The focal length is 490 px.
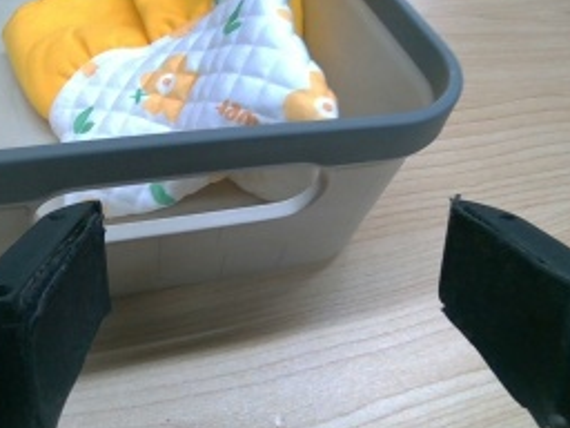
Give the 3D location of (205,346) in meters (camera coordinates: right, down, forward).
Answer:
(-0.030, 0.050, 0.182)

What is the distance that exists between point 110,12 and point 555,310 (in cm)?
24.1

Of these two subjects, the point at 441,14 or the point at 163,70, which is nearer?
the point at 163,70

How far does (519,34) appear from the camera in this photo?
1.282 ft

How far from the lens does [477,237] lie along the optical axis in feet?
0.300

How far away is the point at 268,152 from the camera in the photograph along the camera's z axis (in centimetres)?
13.1

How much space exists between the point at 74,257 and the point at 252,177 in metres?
0.135

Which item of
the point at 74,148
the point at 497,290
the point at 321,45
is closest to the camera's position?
the point at 497,290

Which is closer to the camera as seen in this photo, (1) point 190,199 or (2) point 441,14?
(1) point 190,199

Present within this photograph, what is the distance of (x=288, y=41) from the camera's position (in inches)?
6.64

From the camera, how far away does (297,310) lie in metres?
0.200

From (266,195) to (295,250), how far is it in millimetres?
33

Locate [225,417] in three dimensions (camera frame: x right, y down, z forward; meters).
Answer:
(-0.021, 0.071, 0.168)

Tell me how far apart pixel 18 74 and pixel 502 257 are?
22.5 cm

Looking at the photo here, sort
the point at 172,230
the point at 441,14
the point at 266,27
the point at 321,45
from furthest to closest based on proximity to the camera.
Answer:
the point at 441,14 → the point at 321,45 → the point at 266,27 → the point at 172,230

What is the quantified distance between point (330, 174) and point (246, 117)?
0.125 ft

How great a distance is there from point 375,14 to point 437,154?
0.103 m

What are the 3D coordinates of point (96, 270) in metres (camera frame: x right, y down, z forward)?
(-0.036, 0.011, 0.088)

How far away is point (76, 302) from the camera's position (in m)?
0.079

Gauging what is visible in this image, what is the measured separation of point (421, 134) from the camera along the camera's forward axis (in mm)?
149

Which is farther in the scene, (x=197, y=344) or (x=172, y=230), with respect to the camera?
(x=197, y=344)

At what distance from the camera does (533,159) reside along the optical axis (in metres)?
0.295

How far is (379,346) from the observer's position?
0.651ft
